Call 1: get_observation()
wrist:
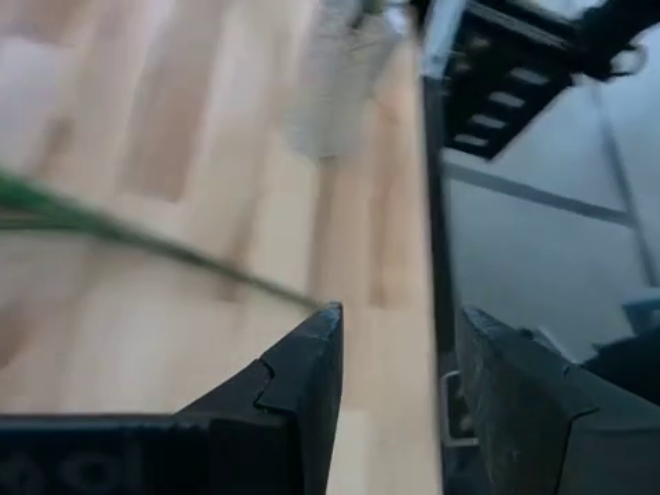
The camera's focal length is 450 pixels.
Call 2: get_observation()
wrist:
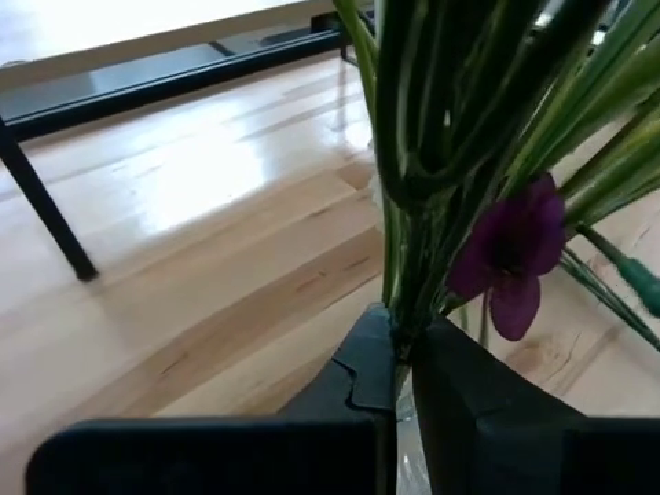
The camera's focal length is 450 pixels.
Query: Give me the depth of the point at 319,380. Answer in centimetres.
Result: 7.0 cm, roughly.
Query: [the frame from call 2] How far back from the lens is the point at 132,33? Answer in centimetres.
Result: About 26.7 cm from the camera.
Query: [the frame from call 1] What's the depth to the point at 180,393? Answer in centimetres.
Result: Depth: 25.1 cm.
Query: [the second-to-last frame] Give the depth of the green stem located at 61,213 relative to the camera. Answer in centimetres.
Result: Maybe 27.0 cm.
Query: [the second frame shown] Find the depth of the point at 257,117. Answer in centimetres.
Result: That's 49.4 cm.
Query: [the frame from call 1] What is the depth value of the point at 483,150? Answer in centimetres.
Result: Roughly 65.1 cm.
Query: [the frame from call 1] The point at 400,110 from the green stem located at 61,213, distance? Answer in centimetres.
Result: Estimated: 28.3 cm.
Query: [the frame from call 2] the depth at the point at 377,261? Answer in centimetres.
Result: I'd estimate 33.2 cm.
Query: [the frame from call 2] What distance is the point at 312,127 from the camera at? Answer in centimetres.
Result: Maybe 47.6 cm.
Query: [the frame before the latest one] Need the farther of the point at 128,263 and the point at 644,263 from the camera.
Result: The point at 644,263, I'd say.
